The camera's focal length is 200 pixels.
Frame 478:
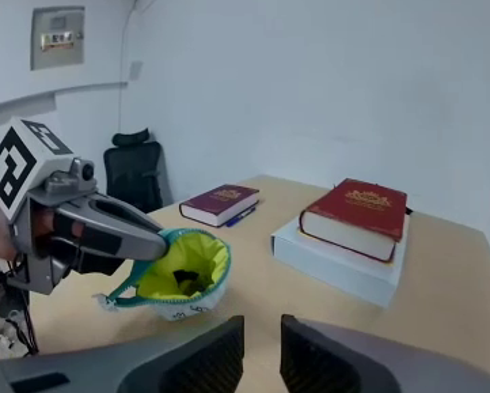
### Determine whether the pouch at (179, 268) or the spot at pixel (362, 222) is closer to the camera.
pouch at (179, 268)

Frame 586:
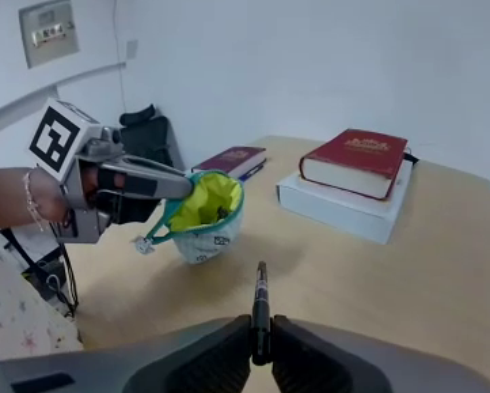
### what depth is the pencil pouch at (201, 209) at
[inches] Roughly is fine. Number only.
10

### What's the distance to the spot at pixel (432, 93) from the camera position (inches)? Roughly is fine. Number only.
19

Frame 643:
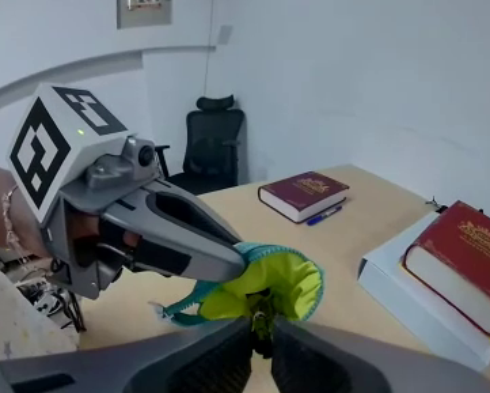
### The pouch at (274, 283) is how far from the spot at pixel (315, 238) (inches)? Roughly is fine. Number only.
12

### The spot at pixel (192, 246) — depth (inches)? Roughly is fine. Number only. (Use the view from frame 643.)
5

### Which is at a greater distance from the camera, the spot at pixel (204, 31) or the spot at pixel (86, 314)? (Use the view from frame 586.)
spot at pixel (204, 31)

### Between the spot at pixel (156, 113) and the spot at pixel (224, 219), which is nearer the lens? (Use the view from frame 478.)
spot at pixel (224, 219)

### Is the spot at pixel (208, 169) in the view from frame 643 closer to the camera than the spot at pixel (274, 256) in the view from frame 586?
No

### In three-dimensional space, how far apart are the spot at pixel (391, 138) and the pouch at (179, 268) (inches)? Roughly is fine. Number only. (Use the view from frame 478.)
30

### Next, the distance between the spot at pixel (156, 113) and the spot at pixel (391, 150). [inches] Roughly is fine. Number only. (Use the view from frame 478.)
66

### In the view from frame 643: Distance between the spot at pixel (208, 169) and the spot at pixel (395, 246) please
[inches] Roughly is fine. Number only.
61

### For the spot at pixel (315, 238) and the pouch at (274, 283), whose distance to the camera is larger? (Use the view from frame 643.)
spot at pixel (315, 238)

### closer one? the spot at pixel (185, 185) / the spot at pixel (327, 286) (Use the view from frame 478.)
spot at pixel (327, 286)

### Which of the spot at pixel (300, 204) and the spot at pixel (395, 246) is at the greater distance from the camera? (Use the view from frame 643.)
spot at pixel (300, 204)

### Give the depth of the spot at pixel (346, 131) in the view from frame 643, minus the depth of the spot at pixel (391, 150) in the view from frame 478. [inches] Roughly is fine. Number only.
9

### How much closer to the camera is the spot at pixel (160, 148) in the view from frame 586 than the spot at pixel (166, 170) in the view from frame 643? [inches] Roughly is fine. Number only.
10

